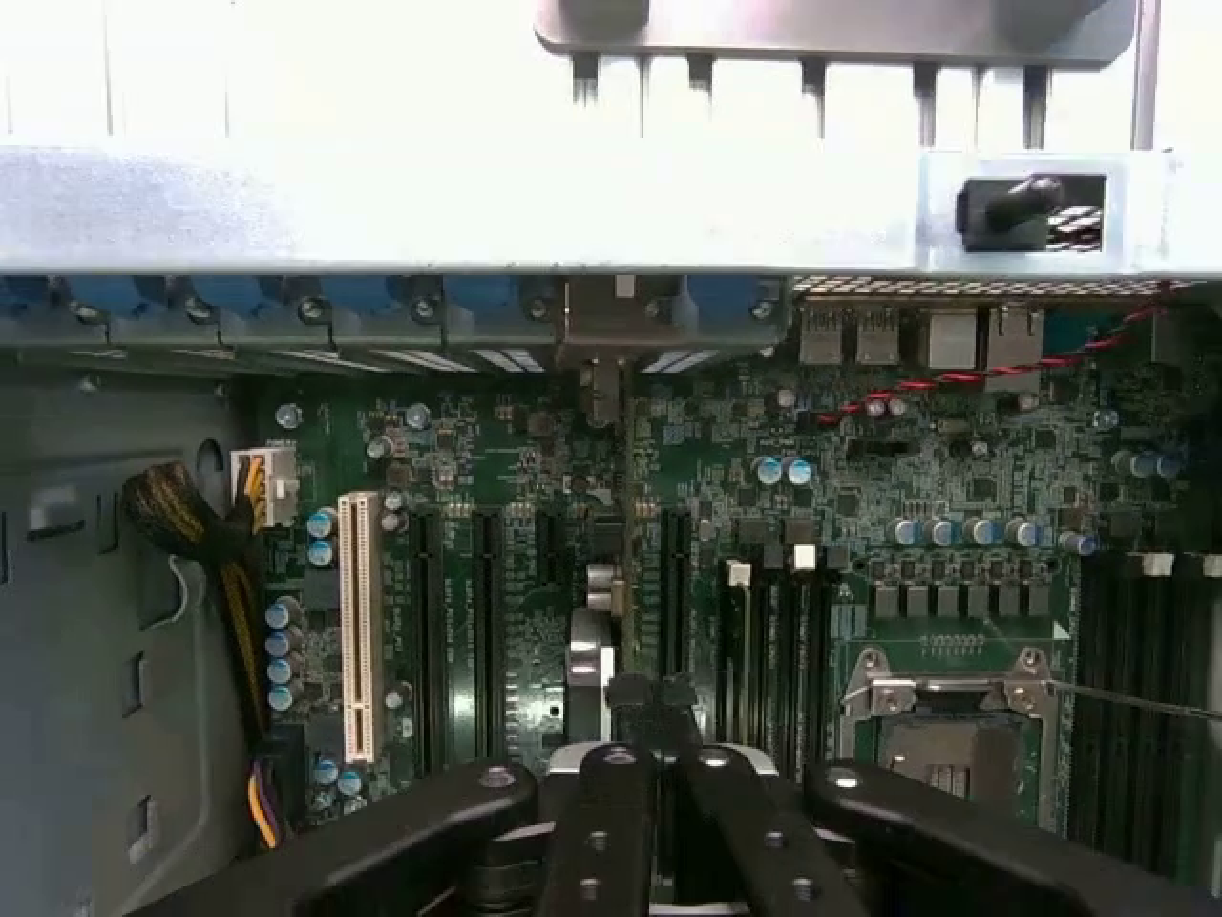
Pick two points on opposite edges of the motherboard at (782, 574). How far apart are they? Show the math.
True span ≈ 27.6 cm
Edge pixels: (266, 568), (1087, 578)
Apparent span = √((1087 − 266)² + (578 − 568)²) = 821 px
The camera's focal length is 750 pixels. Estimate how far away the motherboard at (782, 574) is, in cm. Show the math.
Distance from the camera = focal length × true span / apparent span = 750 × 27.6 / 821 = 25.2 cm
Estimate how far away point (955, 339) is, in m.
0.22
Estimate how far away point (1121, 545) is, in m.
0.25
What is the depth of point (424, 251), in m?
0.10
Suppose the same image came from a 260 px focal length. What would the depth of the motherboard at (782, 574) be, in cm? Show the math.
Distance from the camera = focal length × true span / apparent span = 260 × 27.6 / 821 = 8.7 cm
